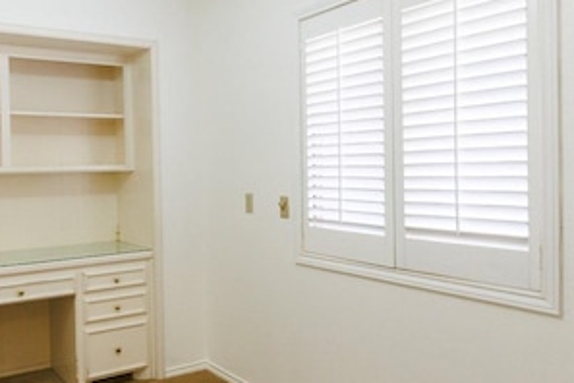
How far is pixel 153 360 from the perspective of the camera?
3419 millimetres

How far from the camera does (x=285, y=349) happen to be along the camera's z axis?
3049 mm

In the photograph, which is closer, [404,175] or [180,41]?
[404,175]

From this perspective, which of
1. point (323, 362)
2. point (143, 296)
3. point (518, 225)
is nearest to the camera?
point (518, 225)

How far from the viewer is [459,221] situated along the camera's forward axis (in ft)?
7.24

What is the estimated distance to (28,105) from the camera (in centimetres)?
334

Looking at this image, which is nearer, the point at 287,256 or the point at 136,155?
the point at 287,256

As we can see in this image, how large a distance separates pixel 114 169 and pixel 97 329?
39.6 inches

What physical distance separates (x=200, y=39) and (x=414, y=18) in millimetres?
1724

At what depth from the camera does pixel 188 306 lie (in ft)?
11.9

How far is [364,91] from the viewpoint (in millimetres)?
2542

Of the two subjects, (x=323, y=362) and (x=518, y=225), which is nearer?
(x=518, y=225)

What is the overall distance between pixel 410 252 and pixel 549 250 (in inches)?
21.9

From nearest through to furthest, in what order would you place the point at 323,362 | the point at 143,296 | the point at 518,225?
the point at 518,225 < the point at 323,362 < the point at 143,296

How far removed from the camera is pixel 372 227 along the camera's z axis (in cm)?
255

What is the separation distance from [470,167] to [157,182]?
6.37 ft

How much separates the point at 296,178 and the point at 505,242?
1.13m

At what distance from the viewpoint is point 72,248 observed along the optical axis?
11.2 ft

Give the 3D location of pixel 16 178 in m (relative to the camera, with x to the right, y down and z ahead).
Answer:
(-1.73, -0.08, 3.29)

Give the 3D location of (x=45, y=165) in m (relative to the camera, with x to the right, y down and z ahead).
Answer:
(-1.59, -0.17, 3.41)

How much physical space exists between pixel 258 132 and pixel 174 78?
0.77 metres

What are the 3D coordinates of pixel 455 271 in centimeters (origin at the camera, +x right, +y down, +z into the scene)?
(62, 31, 223)

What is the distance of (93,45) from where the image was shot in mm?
3260
